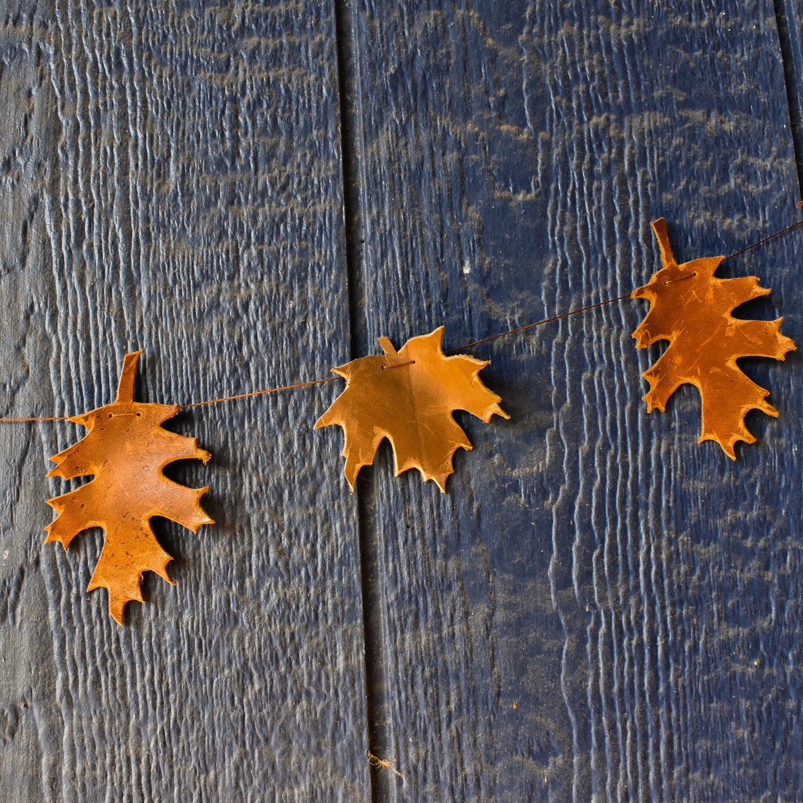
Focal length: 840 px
How wide does the hand have to open to take the leather leaf garland at pixel <125, 489>? Roughly is fine. Say it as you would aloud. Sixty millimetres
From the image, estimate how long the leather leaf garland at pixel <125, 489> really is. Roughly is fine. Say it as you would aloud. One hundred five millimetres
Find the distance between the leather leaf garland at pixel <125, 489> and the camera. Roughly is fine. Say it as you would aloud. Three hundred twenty-six millimetres
